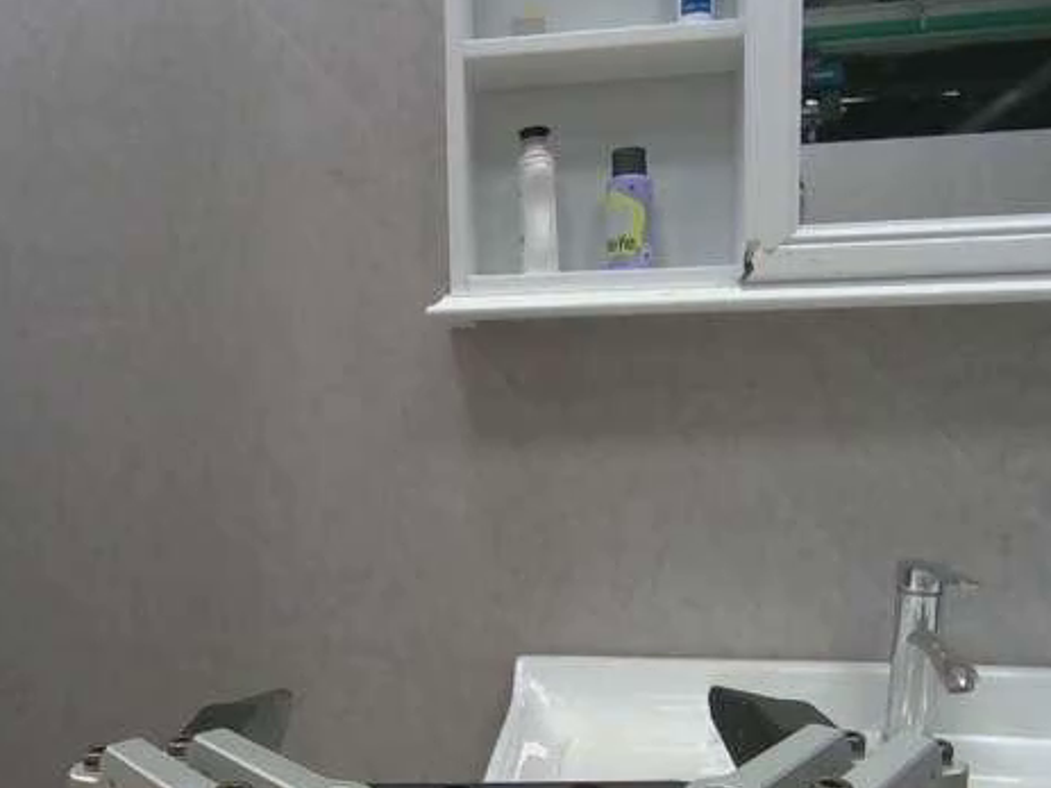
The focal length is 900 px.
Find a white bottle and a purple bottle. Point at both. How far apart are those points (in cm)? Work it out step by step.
White bottle: pixel (534, 169), depth ≈ 82.6 cm
Purple bottle: pixel (629, 187), depth ≈ 81.0 cm
Gap in the image plane ≈ 8.8 cm
Depth gap = 82.6 - 81.0 = 1.6 cm
Total distance = √(gap in the image plane² + depth gap²) = √(8.8² + 1.6²) = 8.9 cm
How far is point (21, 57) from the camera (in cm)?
94.2
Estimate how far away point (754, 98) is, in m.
0.756
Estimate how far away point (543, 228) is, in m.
0.834
